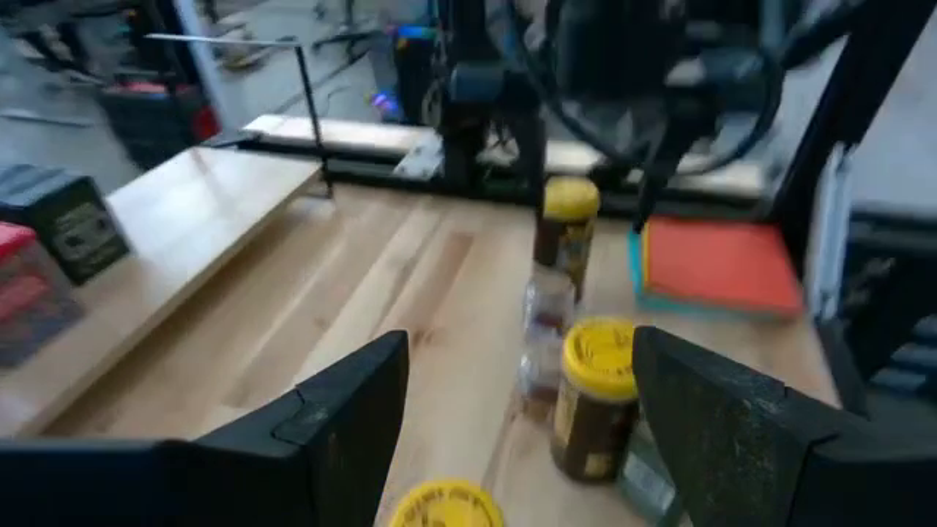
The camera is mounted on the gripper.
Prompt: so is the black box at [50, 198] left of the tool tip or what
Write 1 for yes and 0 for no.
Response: 1

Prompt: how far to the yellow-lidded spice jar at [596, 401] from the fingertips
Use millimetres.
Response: 161 mm, roughly.

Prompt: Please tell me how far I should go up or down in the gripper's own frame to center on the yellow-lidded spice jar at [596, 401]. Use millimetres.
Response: Move the gripper 98 mm down.

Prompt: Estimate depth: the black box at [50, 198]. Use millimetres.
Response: Close to 365 mm.

